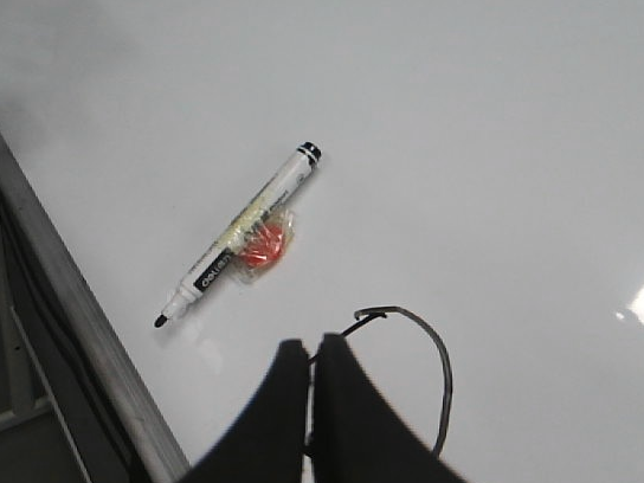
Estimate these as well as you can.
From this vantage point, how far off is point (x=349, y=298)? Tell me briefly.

It's 325 millimeters away.

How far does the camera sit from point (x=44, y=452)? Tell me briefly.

Roughly 1115 millimeters from the viewpoint.

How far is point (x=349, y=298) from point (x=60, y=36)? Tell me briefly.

Approximately 363 millimeters.

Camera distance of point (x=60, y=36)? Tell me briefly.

498 millimeters.

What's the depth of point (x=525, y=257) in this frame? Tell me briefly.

Roughly 304 millimeters.

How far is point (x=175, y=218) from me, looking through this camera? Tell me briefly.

Point (x=175, y=218) sits about 382 millimeters away.

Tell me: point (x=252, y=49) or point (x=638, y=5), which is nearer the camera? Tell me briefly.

That would be point (x=638, y=5).

